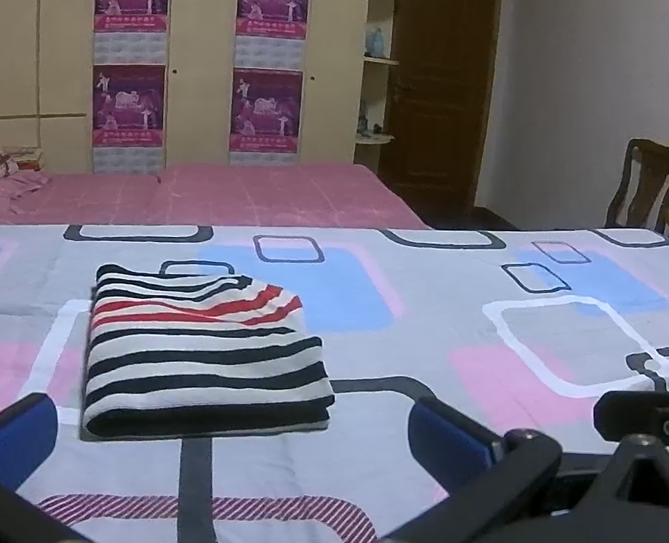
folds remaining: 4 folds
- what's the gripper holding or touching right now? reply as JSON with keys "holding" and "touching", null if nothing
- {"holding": null, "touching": null}
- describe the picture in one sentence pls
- A folded striped cloth item lies on a patterned cover in front of a dark gripper, with a pink-covered bed, a cream wardrobe with posters, a brown door and a wooden chair behind.
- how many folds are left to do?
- There are 4 folds left.
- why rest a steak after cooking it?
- Resting lets the juices settle so less runs out when you cut it.
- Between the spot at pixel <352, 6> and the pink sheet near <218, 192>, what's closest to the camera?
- The pink sheet near <218, 192> is nearer.
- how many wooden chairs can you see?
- There is one wooden chair, partly visible at the right edge.
